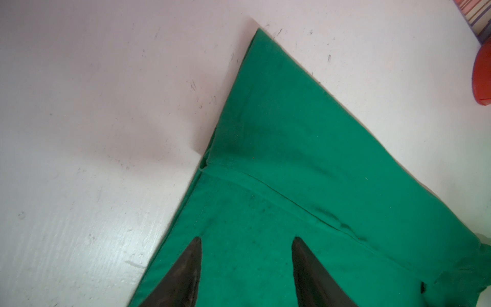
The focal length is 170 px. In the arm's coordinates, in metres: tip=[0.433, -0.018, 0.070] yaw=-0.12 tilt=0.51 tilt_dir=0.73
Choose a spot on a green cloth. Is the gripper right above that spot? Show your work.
Green cloth: at (295, 173)
Going straight down, the gripper lands at: (221, 208)
Offset right in the image ≈ 0.072 m
Offset up in the image ≈ 0.024 m
Image right, in the arm's axes = (cos(yaw), sin(yaw)) = (cos(-0.12), sin(-0.12)) = (0.993, -0.120)
Image up, in the arm's axes = (-sin(yaw), cos(yaw)) = (0.120, 0.993)
Move = offset right × image right + offset up × image up = 0.072 × (0.993, -0.120) + 0.024 × (0.120, 0.993) = (0.074, 0.015) m
New position = tip + move = (0.433, -0.018) + (0.074, 0.015) = (0.507, -0.003) m
Length of the move = √(0.074² + 0.015²) = 0.076 m
Lined up (within 0.02 m)? 0.076 ≥ 0.02, so no
